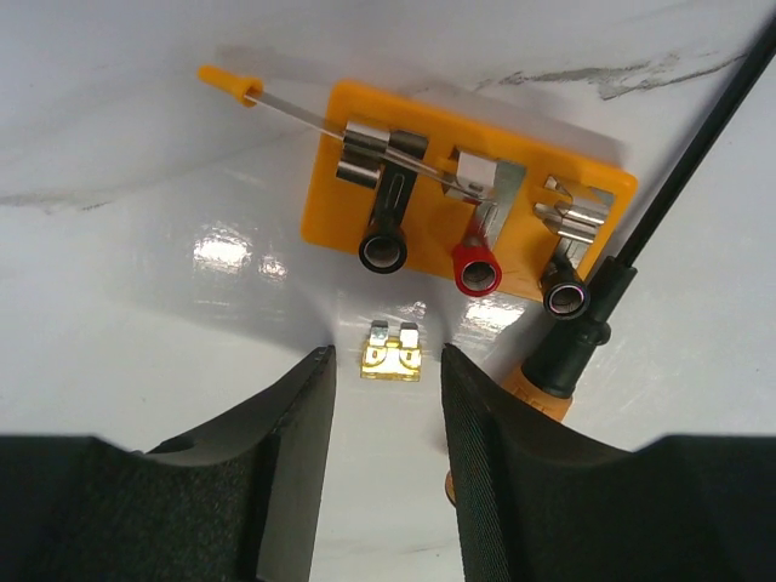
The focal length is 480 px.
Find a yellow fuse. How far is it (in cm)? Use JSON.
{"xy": [392, 358], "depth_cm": 15.1}
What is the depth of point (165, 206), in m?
0.12
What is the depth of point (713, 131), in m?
0.11
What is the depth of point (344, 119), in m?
0.10
